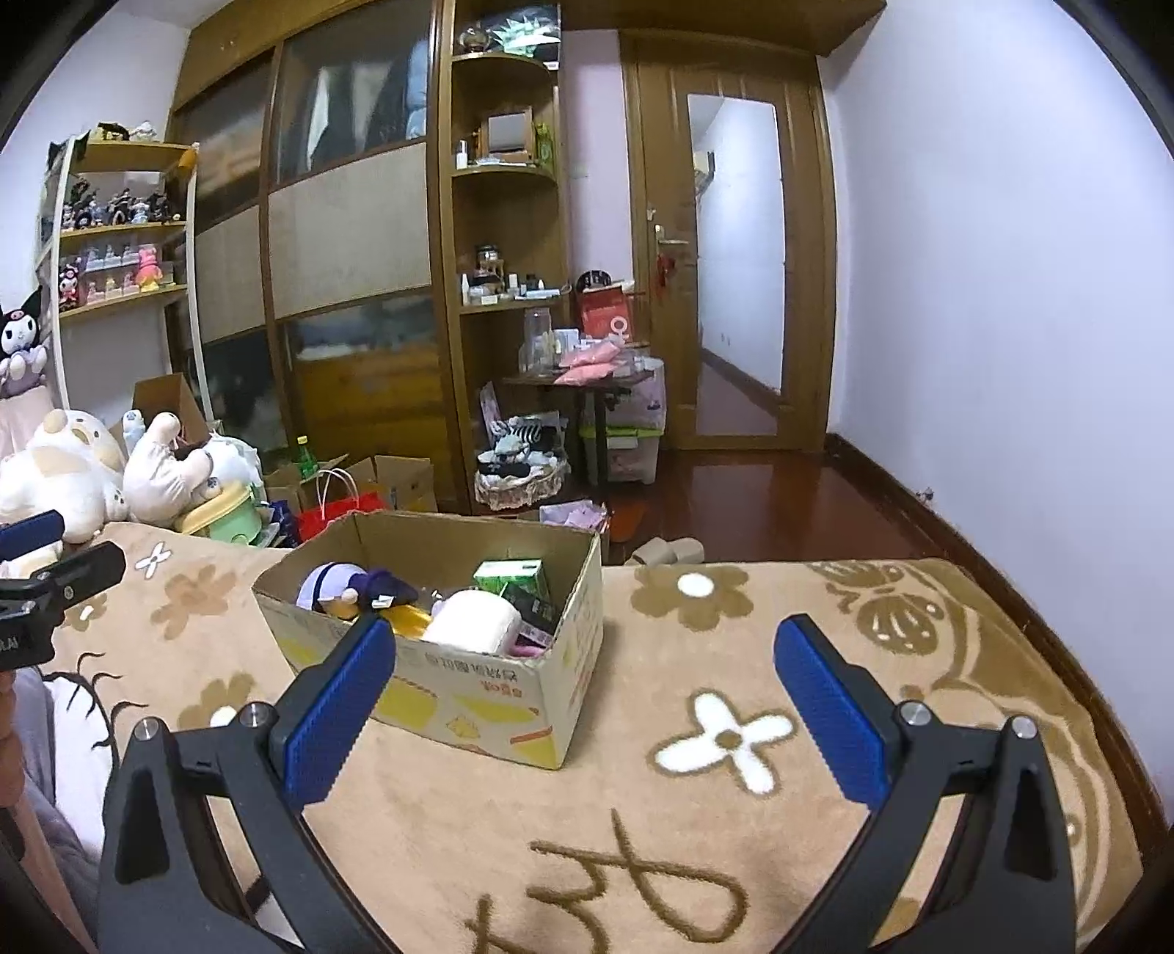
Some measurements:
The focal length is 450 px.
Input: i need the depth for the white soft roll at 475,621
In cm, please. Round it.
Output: Approx. 24 centimeters.
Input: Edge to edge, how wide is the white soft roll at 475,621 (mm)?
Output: Approx. 49 millimeters.
